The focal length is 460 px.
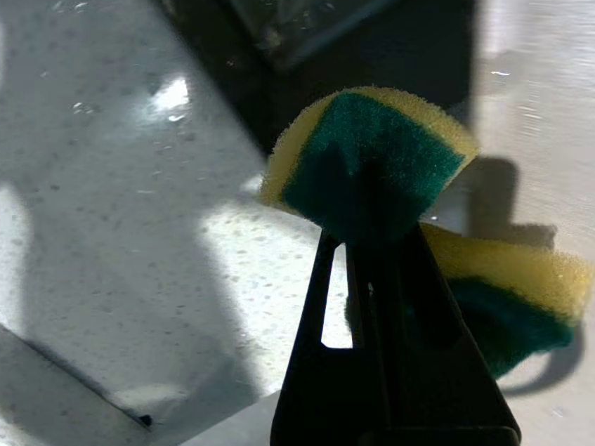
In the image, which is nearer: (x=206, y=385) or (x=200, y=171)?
(x=200, y=171)

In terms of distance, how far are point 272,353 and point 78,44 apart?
188mm

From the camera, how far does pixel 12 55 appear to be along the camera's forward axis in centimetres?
18.9

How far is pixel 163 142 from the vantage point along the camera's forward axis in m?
0.210

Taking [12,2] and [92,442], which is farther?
[92,442]

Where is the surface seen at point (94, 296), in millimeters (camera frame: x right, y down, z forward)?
(-104, 38, 242)

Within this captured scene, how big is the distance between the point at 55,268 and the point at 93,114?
8.2cm

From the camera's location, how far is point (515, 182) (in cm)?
24.5

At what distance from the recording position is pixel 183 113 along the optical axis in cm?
20.6

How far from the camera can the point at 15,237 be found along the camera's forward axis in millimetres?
222

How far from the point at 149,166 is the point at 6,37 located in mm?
72

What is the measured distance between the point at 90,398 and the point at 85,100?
0.552 ft

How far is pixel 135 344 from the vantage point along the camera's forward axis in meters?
0.260

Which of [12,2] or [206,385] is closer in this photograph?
[12,2]

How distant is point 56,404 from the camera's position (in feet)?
0.807

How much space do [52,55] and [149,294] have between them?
0.121m

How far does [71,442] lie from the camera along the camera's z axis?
24.0 centimetres

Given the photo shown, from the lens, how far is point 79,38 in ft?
0.622

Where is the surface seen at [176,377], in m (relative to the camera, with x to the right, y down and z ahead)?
(-0.071, 0.092, 0.276)

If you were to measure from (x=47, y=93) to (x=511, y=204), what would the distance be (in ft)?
0.768

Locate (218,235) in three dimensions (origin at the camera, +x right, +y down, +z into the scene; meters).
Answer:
(-0.039, 0.006, 0.234)
